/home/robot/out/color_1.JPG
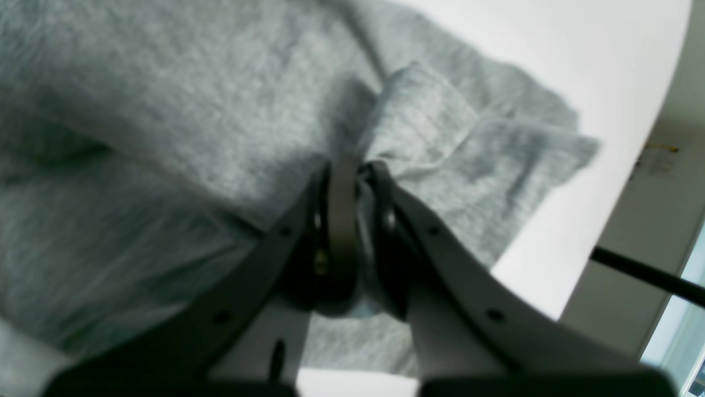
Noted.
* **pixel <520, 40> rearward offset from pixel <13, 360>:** 6.1 cm
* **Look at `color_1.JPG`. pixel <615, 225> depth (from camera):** 119.7 cm
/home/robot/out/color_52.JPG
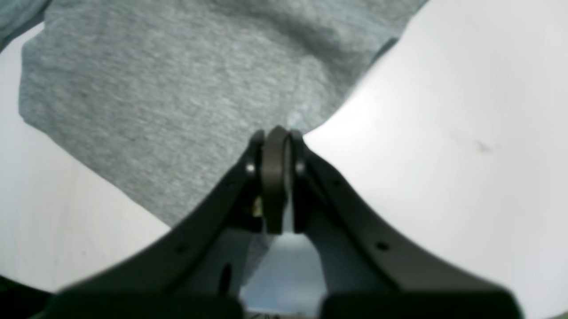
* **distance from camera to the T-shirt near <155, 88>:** 13.3 cm
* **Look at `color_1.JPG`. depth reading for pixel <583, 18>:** 20.4 cm
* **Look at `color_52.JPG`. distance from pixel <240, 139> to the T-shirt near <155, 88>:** 5.6 cm
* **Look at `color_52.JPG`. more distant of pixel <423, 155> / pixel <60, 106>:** pixel <60, 106>
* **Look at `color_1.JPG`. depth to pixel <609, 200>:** 25.5 cm
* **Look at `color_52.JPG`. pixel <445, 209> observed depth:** 10.9 cm
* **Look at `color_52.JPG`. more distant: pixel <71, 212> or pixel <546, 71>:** pixel <71, 212>
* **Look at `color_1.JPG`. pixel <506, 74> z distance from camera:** 18.7 cm
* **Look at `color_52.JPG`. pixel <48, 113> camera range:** 14.4 cm
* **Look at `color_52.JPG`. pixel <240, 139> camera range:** 12.6 cm
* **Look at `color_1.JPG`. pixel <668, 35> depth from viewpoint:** 24.1 cm
